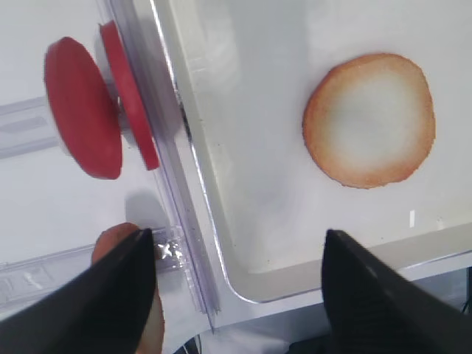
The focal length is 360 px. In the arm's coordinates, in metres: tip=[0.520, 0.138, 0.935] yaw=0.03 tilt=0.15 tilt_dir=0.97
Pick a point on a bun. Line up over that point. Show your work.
Bun: pixel (369, 125)
Spot straight below the gripper: (217, 147)
Offset right in the picture ≈ 0.108 m
Offset up in the picture ≈ 0.017 m
Picture right, in the arm's axes = (cos(yaw), sin(yaw)) = (cos(0.03), sin(0.03)) = (1.000, 0.030)
Picture up, in the arm's axes = (-sin(yaw), cos(yaw)) = (-0.030, 1.000)
Move = offset right · picture right + offset up · picture up = 0.108 · (1.000, 0.030) + 0.017 · (-0.030, 1.000) = (0.107, 0.020) m
Goal = tip + move = (0.520, 0.138) + (0.107, 0.020) = (0.627, 0.158) m
Distance to move = √(0.107² + 0.020²) = 0.109 m
Already lined up (within 0.02 m)? 0.109 ≥ 0.02, so no
